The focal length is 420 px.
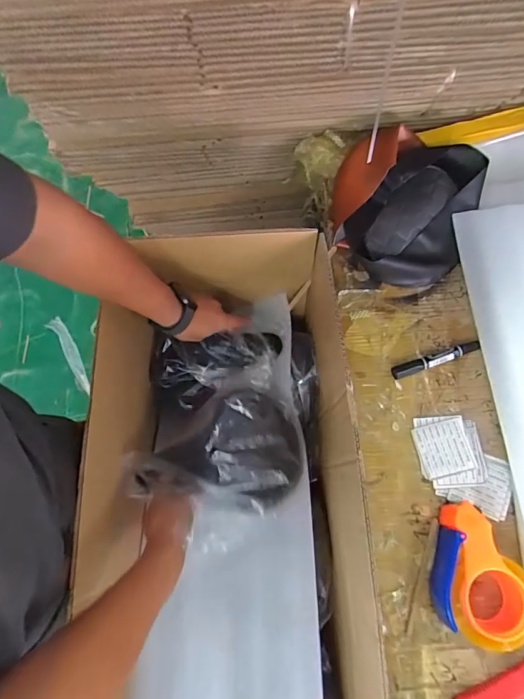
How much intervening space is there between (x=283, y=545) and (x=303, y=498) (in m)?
0.081

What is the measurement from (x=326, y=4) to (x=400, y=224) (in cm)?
30.7

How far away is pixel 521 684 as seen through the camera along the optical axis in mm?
517

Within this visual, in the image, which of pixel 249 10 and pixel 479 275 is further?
pixel 479 275

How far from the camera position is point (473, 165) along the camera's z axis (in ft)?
2.160

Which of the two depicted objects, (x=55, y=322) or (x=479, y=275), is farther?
(x=55, y=322)

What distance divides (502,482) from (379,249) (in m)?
0.386

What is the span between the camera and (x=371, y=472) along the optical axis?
60.3cm

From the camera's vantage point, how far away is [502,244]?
0.689 m

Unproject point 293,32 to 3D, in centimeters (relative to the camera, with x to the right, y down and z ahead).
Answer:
(4.2, -42.1, 55.7)

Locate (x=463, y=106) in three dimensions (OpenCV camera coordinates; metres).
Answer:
(0.330, -0.398, 0.688)

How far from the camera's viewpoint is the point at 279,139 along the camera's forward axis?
0.764m

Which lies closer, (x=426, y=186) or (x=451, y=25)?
(x=451, y=25)

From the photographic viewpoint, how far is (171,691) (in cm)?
60.3

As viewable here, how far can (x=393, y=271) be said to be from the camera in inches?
25.73

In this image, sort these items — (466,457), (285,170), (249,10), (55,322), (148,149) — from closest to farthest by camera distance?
(249,10) < (466,457) < (148,149) < (285,170) < (55,322)

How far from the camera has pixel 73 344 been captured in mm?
1488

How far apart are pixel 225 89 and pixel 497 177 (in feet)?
1.505

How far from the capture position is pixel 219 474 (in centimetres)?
61.0

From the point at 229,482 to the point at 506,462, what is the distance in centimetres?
39.9

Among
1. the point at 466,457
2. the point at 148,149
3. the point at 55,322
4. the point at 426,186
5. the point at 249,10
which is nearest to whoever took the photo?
the point at 249,10

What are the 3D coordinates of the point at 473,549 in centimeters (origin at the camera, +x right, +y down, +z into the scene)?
(26.2, 24.7, 51.9)

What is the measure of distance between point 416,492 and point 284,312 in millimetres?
357
